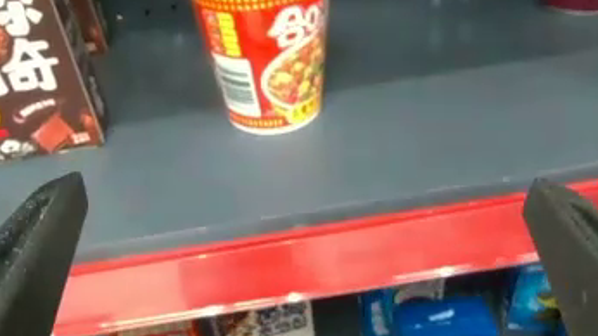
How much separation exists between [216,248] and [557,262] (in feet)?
0.71

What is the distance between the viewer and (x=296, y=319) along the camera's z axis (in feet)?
1.99

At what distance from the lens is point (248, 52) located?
338 mm

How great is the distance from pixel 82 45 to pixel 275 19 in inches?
5.29

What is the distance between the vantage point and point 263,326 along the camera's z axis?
60.2 cm

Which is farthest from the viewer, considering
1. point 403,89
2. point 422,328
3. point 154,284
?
point 422,328

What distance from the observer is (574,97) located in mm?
393

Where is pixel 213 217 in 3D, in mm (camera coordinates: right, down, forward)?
(-48, 27, 318)

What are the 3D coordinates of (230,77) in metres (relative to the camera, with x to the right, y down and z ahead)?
(-0.042, -0.055, 0.355)

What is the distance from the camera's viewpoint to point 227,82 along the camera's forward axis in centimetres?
36.2

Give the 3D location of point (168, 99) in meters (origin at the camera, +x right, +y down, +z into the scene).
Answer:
(-0.097, -0.050, 0.426)

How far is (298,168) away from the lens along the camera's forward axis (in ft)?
1.15

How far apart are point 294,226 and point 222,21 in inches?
4.75

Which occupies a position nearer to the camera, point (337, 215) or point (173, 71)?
point (337, 215)

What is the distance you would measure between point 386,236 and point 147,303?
135mm

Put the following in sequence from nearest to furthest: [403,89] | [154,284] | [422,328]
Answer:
[154,284] → [403,89] → [422,328]

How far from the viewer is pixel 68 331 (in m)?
0.30

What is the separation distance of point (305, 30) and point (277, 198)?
0.10 metres

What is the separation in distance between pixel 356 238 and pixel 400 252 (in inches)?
1.01

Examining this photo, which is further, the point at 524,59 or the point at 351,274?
the point at 524,59

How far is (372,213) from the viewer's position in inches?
12.65

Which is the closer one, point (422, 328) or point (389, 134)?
point (389, 134)

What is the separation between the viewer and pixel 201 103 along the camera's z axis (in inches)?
16.45
